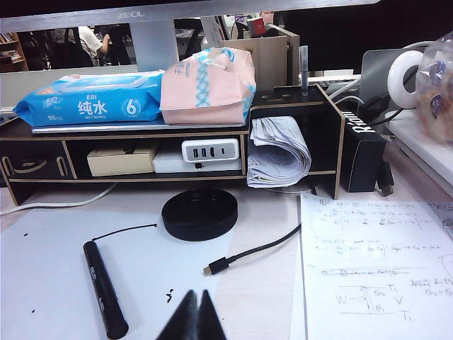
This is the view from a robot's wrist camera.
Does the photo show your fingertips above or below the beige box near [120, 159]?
Below.
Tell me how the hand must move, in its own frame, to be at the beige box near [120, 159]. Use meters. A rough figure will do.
0.15 to the left; 0.14 down; 0.33 forward
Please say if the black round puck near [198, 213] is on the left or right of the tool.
left
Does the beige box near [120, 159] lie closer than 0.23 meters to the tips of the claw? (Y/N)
N.
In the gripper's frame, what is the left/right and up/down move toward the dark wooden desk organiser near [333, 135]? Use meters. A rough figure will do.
0.14 to the right; 0.11 down
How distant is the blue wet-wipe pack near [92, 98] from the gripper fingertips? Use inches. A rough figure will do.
15
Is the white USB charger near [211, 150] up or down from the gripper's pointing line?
down
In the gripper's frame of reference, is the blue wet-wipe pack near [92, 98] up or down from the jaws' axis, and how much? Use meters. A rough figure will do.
0.06 down
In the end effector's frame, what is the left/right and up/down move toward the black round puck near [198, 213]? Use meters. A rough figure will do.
0.04 to the left; 0.19 down
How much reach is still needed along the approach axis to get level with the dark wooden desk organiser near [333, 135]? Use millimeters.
342
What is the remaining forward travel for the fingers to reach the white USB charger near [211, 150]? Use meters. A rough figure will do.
0.32
